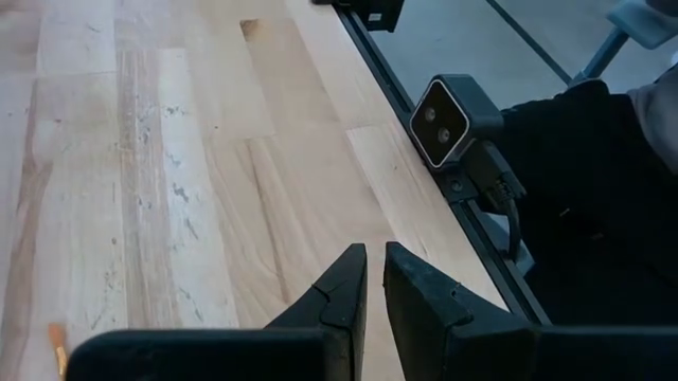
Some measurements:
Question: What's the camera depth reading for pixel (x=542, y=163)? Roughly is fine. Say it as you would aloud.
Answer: fifty-three centimetres

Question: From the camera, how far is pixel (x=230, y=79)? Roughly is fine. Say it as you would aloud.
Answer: twenty-five centimetres

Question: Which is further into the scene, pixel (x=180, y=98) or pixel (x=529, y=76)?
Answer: pixel (x=529, y=76)

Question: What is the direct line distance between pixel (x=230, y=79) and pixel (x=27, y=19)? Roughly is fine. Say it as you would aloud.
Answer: sixteen centimetres

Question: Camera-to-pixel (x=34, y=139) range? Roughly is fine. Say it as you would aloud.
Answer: twenty centimetres

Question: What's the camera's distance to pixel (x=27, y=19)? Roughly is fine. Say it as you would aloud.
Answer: twenty-five centimetres

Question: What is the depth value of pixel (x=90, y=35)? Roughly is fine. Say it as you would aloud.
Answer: twenty-five centimetres

